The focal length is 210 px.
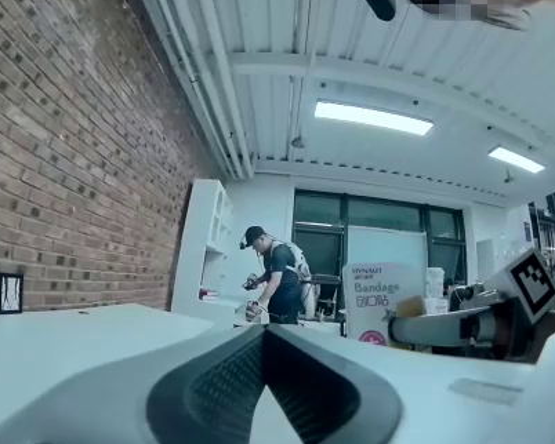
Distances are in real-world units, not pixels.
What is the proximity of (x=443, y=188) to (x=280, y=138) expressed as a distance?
10.452ft

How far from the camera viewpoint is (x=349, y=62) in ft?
5.150

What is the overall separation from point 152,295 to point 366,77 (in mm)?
2573

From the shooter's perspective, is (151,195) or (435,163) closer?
(151,195)

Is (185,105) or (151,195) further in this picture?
(185,105)

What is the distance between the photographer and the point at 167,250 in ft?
5.497

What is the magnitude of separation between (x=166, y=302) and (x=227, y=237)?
1.126 m

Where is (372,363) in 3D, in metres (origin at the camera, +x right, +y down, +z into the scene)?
(0.034, 0.050, 0.062)

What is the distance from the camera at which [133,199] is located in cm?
117.6

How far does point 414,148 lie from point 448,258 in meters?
2.332

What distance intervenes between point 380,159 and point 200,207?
109.26 inches

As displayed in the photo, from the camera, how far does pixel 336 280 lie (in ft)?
10.543

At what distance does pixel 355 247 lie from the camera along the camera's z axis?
135.84 inches

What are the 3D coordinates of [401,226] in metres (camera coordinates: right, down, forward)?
(2.294, 0.085, 3.590)

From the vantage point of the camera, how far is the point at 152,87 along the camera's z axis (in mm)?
1174

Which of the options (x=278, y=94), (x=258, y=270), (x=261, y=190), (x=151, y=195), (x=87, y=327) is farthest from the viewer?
(x=261, y=190)

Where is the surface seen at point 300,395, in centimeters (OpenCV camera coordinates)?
(1.1, 7.3, 7.3)

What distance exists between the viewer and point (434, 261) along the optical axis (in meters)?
3.400

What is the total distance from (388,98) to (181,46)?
204.9cm

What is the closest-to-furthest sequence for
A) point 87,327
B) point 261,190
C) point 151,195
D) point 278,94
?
point 87,327, point 151,195, point 278,94, point 261,190

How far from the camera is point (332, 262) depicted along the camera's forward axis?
337.0 centimetres

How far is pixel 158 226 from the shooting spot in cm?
150.6

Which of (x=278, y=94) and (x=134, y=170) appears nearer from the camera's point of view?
(x=134, y=170)
